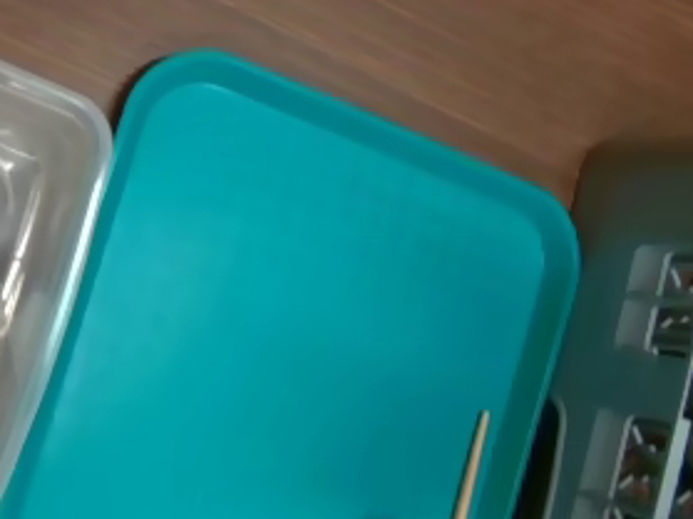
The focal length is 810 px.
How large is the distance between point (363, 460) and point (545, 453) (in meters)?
0.113

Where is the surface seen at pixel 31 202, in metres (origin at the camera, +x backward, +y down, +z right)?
(-0.387, -0.029, -0.159)

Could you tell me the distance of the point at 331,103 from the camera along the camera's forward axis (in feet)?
1.512

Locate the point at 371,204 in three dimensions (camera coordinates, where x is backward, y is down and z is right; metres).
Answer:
(-0.487, -0.032, 0.012)

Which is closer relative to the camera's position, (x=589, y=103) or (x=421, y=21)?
(x=421, y=21)

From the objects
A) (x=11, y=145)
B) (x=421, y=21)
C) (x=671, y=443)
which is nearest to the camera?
(x=11, y=145)

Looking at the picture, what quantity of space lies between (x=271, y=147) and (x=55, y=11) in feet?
0.450

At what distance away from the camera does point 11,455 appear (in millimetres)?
338

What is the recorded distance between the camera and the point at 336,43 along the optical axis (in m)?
0.479

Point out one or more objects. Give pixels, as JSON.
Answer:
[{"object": "clear tub", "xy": [26, 157]}]

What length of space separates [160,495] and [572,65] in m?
0.375

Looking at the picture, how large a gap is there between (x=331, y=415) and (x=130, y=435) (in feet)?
0.393

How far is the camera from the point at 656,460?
464 millimetres

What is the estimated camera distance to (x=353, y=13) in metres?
0.484

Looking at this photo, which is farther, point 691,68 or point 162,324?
point 691,68

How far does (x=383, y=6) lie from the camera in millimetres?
494

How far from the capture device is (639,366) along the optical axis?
0.488 m

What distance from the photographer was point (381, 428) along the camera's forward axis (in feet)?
1.604
